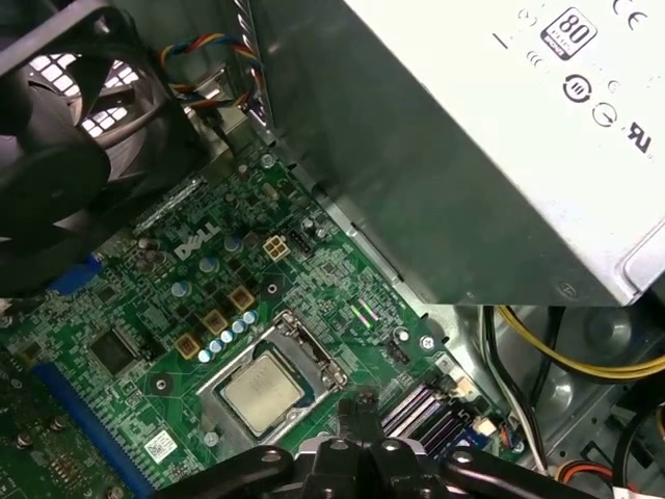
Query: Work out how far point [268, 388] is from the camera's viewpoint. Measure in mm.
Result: 209 mm
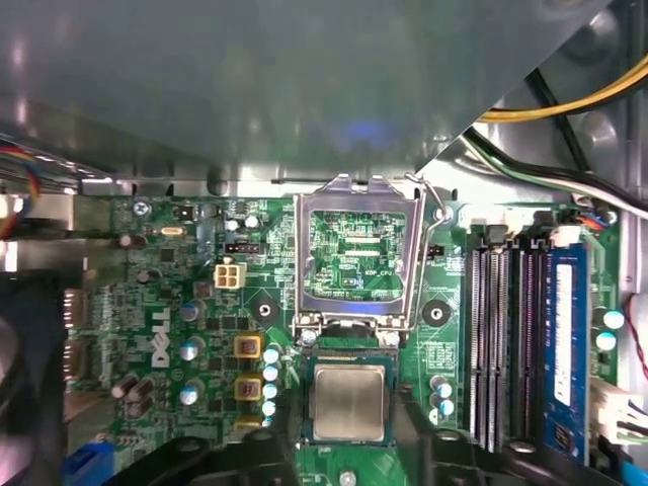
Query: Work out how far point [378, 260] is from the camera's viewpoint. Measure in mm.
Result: 177 mm
